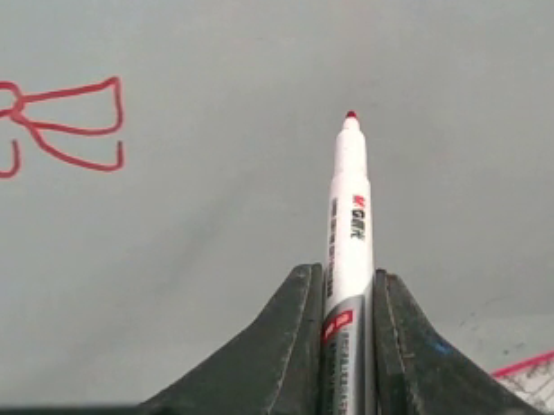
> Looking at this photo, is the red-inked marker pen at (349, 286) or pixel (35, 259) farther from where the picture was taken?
pixel (35, 259)
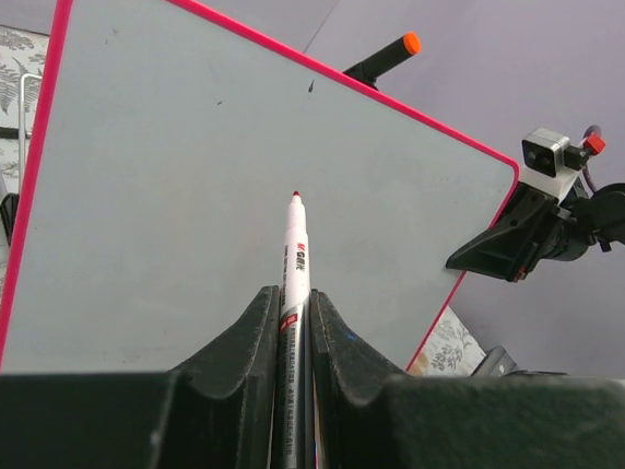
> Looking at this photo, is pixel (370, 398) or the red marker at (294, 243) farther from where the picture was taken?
red marker at (294, 243)
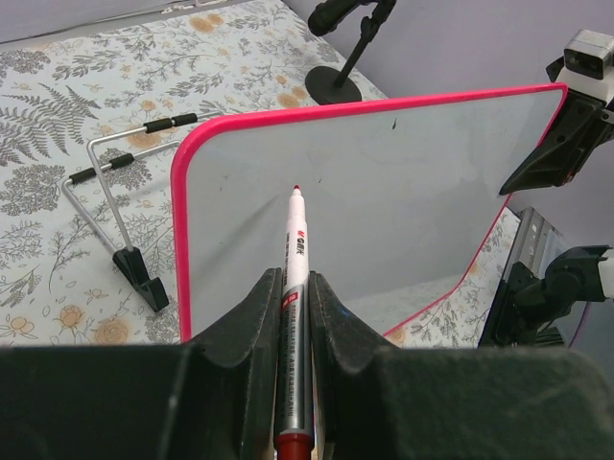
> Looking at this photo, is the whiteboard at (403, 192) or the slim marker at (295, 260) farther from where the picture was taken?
whiteboard
